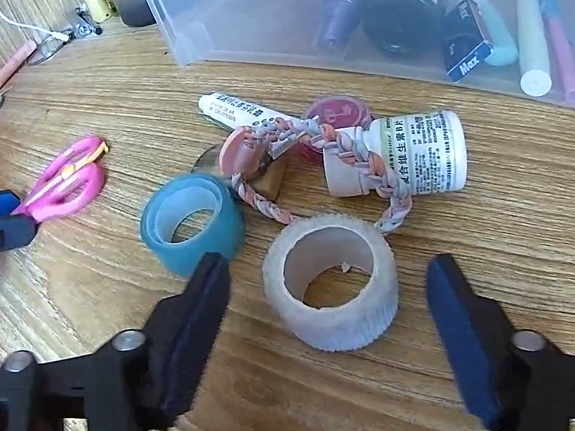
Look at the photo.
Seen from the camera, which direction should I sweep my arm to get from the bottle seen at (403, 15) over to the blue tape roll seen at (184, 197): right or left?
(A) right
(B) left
B
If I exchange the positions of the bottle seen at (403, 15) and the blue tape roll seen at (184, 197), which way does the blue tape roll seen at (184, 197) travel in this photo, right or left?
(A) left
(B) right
B
